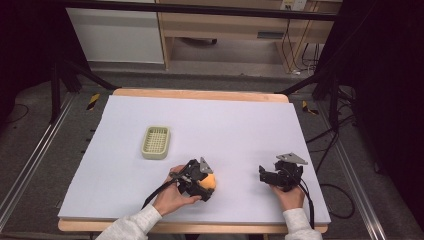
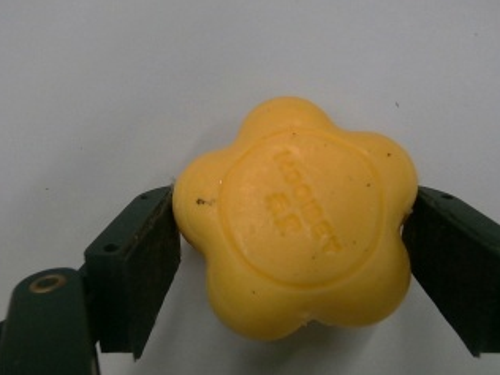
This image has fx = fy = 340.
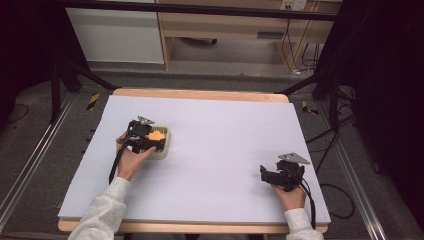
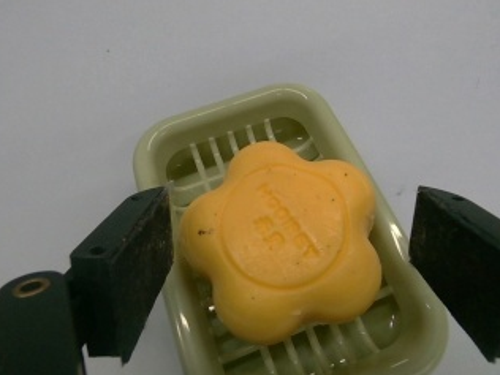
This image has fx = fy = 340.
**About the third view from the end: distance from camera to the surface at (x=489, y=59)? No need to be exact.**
Looks like 0.13 m.

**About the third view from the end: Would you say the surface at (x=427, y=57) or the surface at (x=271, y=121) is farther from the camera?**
I think the surface at (x=427, y=57).

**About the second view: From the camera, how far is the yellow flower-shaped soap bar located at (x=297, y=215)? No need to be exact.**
Roughly 0.08 m.

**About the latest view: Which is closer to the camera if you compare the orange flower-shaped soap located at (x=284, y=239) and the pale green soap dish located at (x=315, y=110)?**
Pretty sure it's the orange flower-shaped soap.

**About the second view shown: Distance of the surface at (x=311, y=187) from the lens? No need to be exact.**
Roughly 0.08 m from the viewpoint.

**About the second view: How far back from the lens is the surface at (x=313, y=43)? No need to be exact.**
I'd estimate 0.13 m.

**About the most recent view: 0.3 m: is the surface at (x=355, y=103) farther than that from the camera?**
no

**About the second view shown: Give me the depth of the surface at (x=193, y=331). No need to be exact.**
Roughly 0.11 m from the viewpoint.

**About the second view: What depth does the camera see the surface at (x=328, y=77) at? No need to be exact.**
The camera is 0.13 m from the surface at (x=328, y=77).

